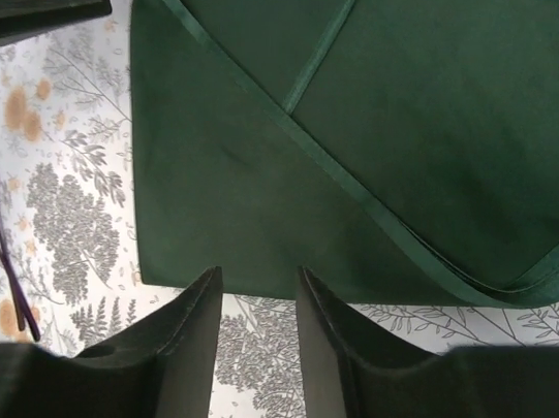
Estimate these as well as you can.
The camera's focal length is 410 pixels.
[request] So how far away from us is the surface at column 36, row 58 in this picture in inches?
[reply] Its depth is about 15.5 inches.
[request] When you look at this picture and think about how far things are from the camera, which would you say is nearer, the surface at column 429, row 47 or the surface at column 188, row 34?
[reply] the surface at column 429, row 47
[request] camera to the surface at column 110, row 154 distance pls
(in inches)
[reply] 13.0 inches.
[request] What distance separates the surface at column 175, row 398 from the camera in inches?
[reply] Estimated at 2.6 inches.
